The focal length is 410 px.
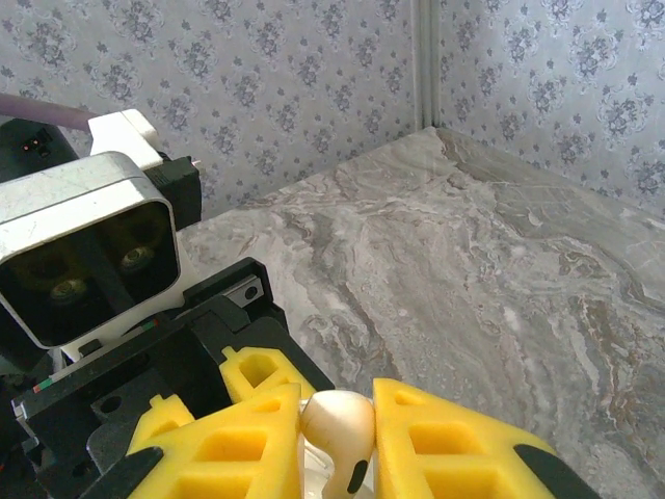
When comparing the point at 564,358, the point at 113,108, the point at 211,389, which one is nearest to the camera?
the point at 211,389

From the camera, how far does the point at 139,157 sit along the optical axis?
12.2cm

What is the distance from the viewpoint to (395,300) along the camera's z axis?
47.2cm

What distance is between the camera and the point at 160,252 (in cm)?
11.5

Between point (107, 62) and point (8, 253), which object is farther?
point (107, 62)

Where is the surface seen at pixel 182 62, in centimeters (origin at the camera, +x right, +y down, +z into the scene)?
(-22.4, -27.6, 59.5)

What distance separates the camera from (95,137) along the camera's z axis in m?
0.125

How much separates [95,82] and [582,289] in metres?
0.671

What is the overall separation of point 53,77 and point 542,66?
680 mm

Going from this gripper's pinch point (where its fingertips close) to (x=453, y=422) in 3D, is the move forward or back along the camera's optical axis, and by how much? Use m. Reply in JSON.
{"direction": "back", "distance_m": 0.022}

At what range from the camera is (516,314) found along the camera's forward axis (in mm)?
430

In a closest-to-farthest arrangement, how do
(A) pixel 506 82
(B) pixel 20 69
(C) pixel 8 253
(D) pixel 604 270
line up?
(C) pixel 8 253
(D) pixel 604 270
(B) pixel 20 69
(A) pixel 506 82

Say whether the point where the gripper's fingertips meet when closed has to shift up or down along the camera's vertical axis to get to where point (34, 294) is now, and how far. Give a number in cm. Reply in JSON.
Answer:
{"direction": "up", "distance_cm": 2.5}

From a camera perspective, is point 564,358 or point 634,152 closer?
point 564,358

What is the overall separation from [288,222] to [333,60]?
306mm

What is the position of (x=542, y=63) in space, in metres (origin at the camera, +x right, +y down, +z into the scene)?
(0.306, -0.272, 0.588)

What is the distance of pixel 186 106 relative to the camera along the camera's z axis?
2.057 feet

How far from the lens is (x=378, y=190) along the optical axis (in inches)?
26.06

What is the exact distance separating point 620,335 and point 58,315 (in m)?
0.457

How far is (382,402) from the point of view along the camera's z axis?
0.259ft

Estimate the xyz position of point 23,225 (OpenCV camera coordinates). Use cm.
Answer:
(-6.7, -0.5, 8.7)

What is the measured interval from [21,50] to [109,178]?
571 mm

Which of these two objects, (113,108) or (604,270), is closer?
(604,270)

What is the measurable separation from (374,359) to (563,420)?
0.569 feet

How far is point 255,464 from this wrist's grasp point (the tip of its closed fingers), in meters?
0.036

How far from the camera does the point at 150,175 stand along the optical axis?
11.8 cm

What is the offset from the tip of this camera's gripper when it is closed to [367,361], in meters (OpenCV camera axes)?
(0.033, 0.079, 0.322)
